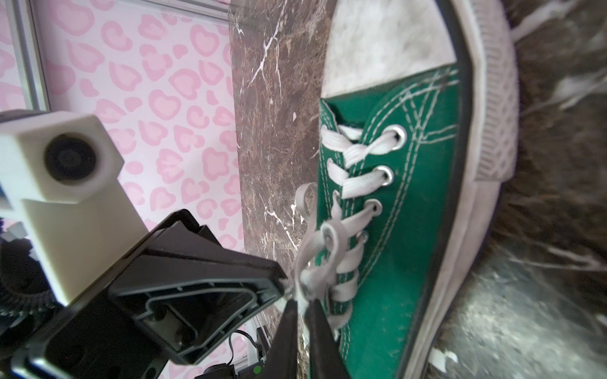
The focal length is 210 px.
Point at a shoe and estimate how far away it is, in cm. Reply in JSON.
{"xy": [418, 119], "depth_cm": 7.9}
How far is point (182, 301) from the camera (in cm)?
11.8
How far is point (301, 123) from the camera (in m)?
0.23
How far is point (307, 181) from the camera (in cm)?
23.3
